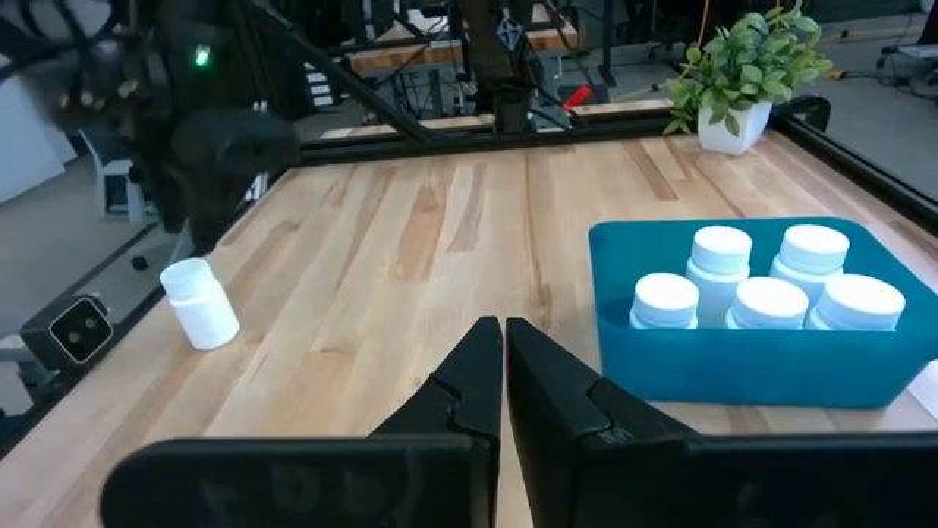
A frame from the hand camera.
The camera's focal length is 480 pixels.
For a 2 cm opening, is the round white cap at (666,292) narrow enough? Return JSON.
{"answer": false}
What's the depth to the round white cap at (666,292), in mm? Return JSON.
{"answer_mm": 287}
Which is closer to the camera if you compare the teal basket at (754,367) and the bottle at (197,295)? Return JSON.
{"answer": "teal basket"}
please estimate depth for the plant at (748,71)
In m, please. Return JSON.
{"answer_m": 0.532}
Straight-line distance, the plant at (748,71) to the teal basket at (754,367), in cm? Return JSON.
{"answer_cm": 40.6}
